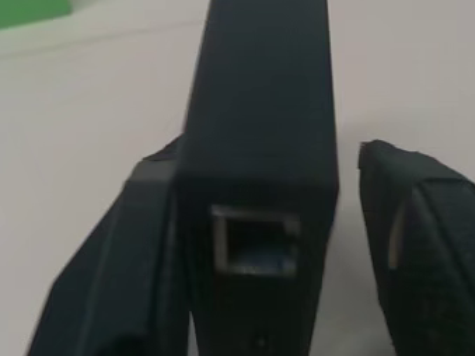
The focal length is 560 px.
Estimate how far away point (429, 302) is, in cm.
6.8
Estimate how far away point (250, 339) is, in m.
0.087
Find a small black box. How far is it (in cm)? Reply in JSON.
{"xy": [258, 161], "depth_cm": 6.8}
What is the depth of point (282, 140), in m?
0.071
